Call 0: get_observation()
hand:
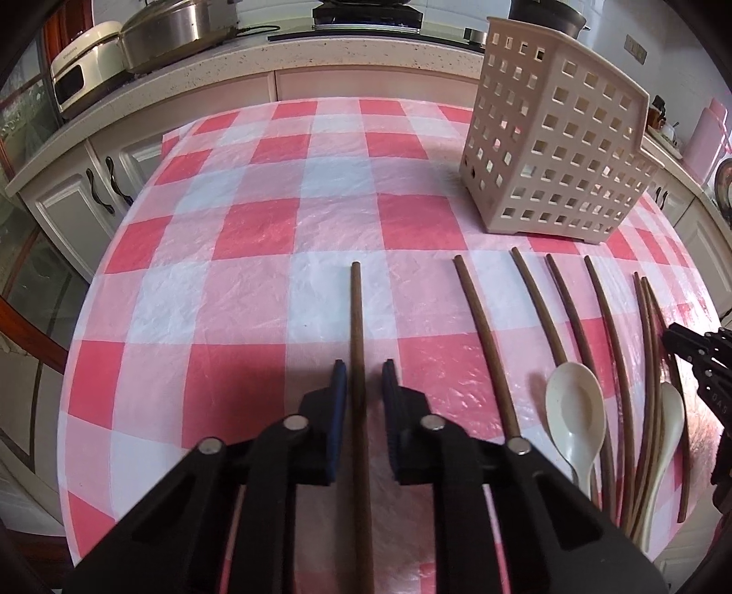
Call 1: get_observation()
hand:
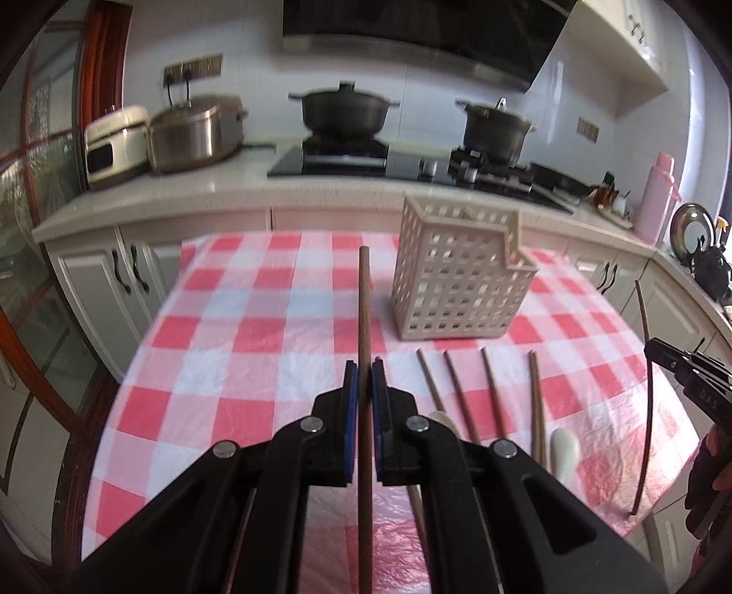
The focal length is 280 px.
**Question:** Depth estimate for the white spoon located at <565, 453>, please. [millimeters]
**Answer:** 187 millimeters

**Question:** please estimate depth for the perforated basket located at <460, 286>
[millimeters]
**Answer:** 271 millimeters

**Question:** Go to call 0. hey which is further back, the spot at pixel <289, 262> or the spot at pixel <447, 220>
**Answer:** the spot at pixel <447, 220>

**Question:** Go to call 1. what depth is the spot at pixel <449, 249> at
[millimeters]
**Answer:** 243 millimeters

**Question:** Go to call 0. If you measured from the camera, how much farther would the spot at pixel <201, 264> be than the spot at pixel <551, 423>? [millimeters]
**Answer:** 46 millimeters

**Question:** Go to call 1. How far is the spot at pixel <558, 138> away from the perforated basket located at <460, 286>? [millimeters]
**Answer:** 1295 millimeters

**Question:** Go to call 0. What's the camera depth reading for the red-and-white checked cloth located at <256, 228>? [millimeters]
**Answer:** 179 millimeters

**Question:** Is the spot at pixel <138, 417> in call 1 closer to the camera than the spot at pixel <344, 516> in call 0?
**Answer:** no

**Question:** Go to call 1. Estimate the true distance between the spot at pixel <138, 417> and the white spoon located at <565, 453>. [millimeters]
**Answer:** 411 millimeters

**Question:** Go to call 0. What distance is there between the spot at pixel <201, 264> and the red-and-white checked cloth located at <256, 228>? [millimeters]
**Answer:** 45 millimeters

